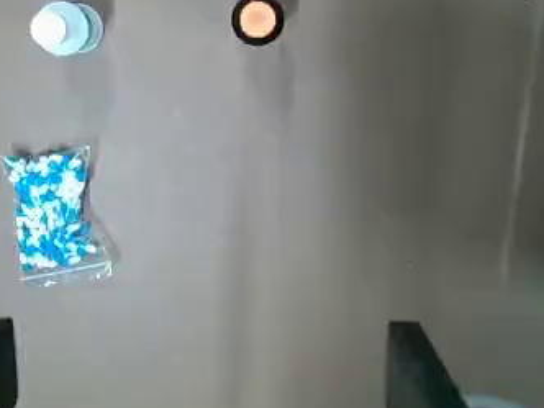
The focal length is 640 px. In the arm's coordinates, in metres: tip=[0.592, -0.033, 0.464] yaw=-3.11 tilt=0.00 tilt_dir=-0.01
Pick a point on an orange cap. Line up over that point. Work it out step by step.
Orange cap: at (256, 20)
Going straight down, the gripper lands at: (238, 117)
Gap right in the image ≈ 0.017 m
Gap up in the image ≈ 0.089 m
Image right, in the arm's axes = (cos(yaw), sin(yaw)) = (cos(-3.11), sin(-3.11)) = (-1.000, -0.032)
Image up, in the arm's axes = (-sin(yaw), cos(yaw)) = (0.032, -1.000)
Move = gap right * image right + gap up * image up = 0.017 * (-1.000, -0.032) + 0.089 * (0.032, -1.000) = (-0.014, -0.090) m
Goal = tip + move = (0.592, -0.033) + (-0.014, -0.090) = (0.578, -0.123) m
Length of the move = sqrt((-0.014)^2 + (-0.090)^2) = 0.091 m
Lined up to begin with (within 0.02 m)? 0.091 >= 0.02, so no
